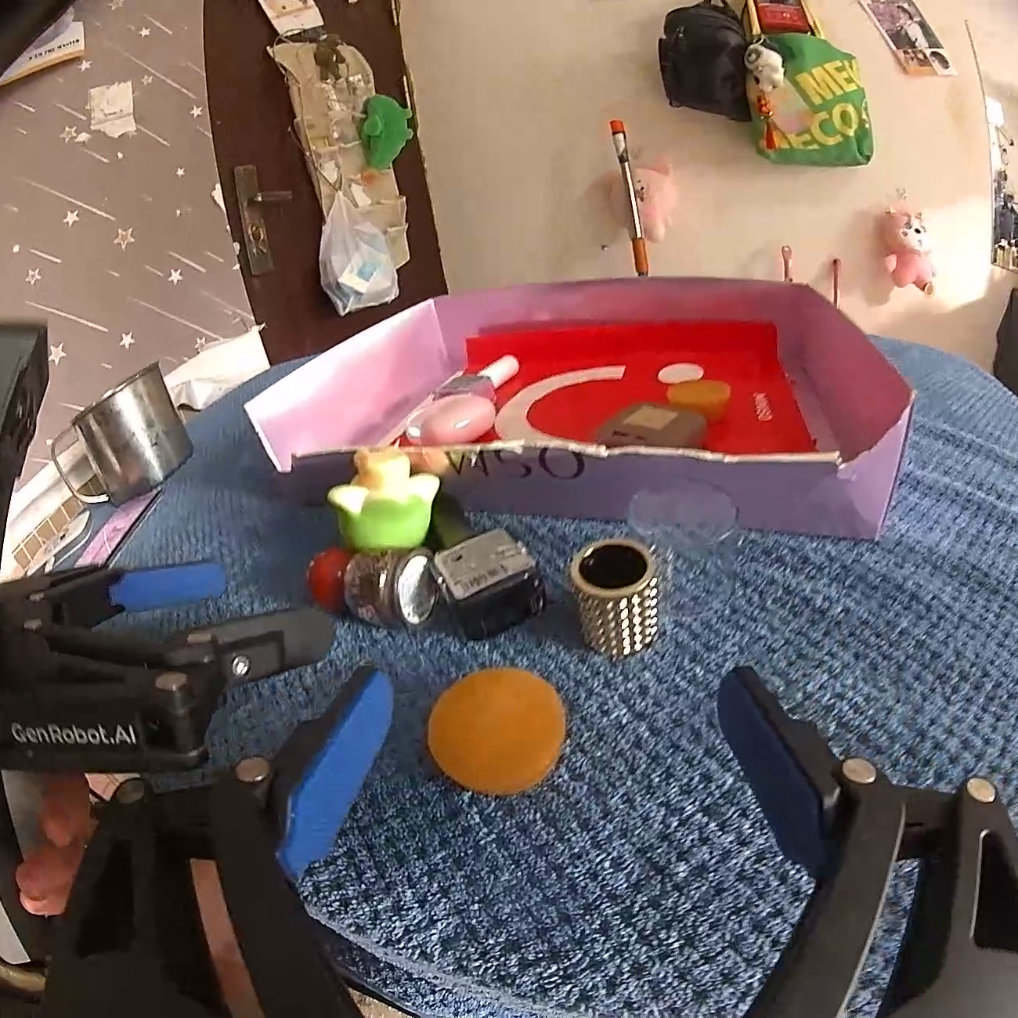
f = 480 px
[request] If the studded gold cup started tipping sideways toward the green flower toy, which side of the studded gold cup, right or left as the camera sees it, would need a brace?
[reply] Left
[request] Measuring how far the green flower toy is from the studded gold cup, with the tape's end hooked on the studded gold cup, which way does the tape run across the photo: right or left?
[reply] Left
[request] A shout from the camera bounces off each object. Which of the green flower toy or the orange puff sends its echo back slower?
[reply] The green flower toy
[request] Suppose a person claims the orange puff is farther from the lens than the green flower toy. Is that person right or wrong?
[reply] Wrong
